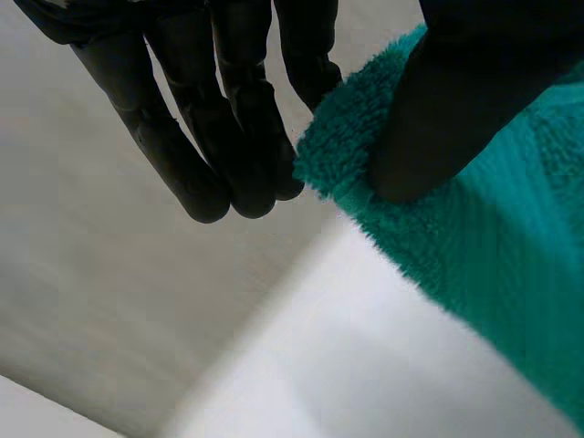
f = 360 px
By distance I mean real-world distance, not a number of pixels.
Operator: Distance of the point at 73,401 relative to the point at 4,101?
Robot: 41.6 cm
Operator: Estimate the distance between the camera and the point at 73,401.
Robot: 51.0 cm
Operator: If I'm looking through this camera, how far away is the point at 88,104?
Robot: 46.9 cm
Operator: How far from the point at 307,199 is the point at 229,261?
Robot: 16.9 cm
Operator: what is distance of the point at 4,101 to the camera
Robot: 44.0 cm
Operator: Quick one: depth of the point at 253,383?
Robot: 48.2 cm
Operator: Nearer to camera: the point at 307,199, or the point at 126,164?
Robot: the point at 126,164
